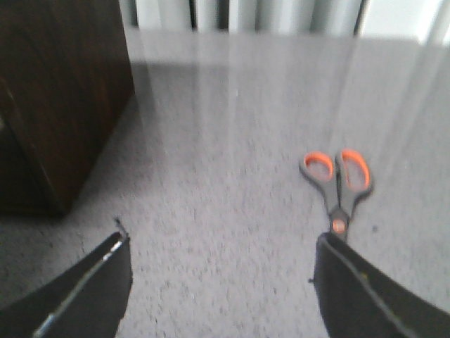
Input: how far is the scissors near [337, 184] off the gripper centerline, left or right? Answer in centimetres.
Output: 12.1 centimetres right, roughly.
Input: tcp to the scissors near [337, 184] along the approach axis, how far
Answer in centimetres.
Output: That'd be 23.8 centimetres.
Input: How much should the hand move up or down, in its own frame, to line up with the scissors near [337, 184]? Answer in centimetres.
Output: Shift 8.3 centimetres down.
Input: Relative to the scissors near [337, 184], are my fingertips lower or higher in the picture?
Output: In the picture, the fingertips appear lower than the scissors near [337, 184].
